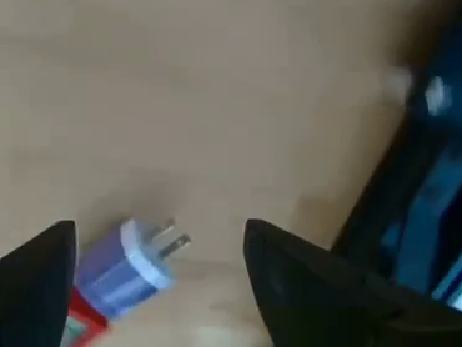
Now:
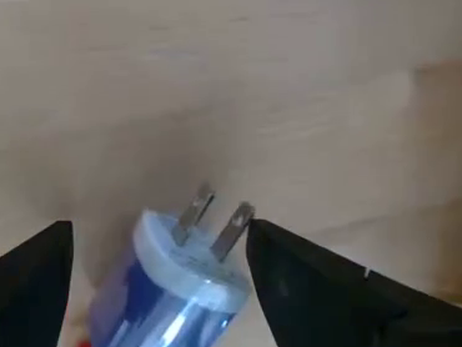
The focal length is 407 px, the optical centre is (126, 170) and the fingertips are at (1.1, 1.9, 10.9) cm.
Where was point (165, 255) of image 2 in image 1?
[137, 246]
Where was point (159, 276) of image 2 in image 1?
[130, 256]
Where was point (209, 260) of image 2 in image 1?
[156, 257]
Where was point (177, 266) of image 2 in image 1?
[140, 254]
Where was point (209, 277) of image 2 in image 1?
[153, 266]
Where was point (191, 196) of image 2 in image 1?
[159, 222]
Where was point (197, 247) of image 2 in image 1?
[153, 250]
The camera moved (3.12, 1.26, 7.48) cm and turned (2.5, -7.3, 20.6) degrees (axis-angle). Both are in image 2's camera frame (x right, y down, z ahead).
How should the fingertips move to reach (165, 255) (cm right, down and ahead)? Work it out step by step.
Same point in image 1: (137, 246)
Lens distortion: small
Without the rotation = (137, 246) rotated by (-2.5, 7.3, -20.6) degrees = (219, 247)
Shift in x = 219 - 165 = 54 px
Pixels from centre = 219 - 126 = 93 px
Depth = (focal length * move right - pixels from centre * move ahead) / shift = (407 * 3.12 - 93 * 7.48) / 54 = (1269.84 - 695.64) / 54 = 574.2 / 54 = 10.6 cm
Right of the camera = (x - centre x) * depth / focal length = (165 - 126) * 10.6 / 407 = 1.0 cm
Down from the camera = (y - centre y) * depth / focal length = (255 - 170) * 10.6 / 407 = 2.2 cm
From the fingertips = (right, down, depth) - fingertips = (1.0, 2.2, 10.6) - (1.1, 1.9, 10.9) = (-0.1, 0.3, -0.3) cm
Would the fingertips close on that exact spot? yes
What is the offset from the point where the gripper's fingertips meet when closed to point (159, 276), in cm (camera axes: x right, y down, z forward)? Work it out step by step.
Same point in image 1: (130, 256)
Lens distortion: small
Without the rotation = (130, 256) rotated by (-2.5, 7.3, -20.6) degrees = (216, 259)
Shift in x = 216 - 159 = 57 px
Pixels from centre = 216 - 126 = 90 px
Depth = (focal length * move right - pixels from centre * move ahead) / shift = (407 * 3.12 - 90 * 7.48) / 57 = (1269.84 - 673.2) / 57 = 596.64 / 57 = 10.5 cm
Right of the camera = (x - centre x) * depth / focal length = (159 - 126) * 10.5 / 407 = 0.9 cm
Down from the camera = (y - centre y) * depth / focal length = (276 - 170) * 10.5 / 407 = 2.7 cm
From the fingertips = (right, down, depth) - fingertips = (0.9, 2.7, 10.5) - (1.1, 1.9, 10.9) = (-0.2, 0.8, -0.4) cm
Would the fingertips close on that exact spot? yes
